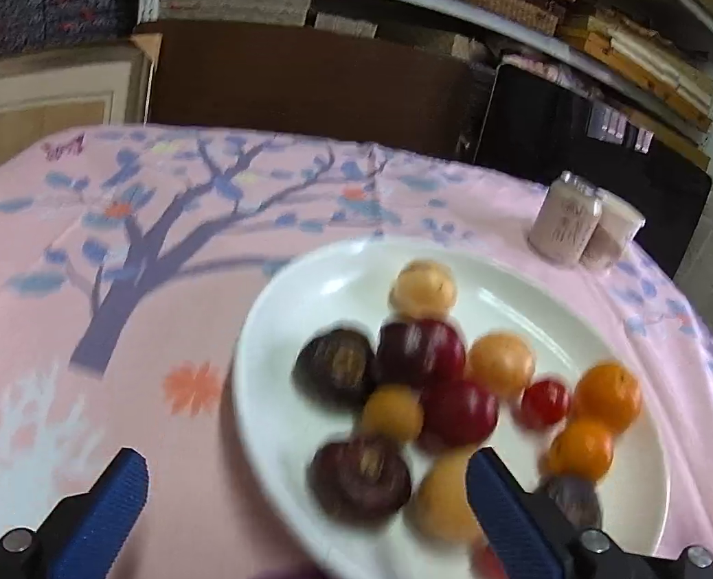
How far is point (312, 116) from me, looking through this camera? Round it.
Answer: 103cm
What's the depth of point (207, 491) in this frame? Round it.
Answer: 16cm
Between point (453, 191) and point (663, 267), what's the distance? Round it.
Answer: 129cm
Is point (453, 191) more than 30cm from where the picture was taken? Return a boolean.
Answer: True
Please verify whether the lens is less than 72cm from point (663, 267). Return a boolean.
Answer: False
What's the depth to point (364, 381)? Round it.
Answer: 19cm
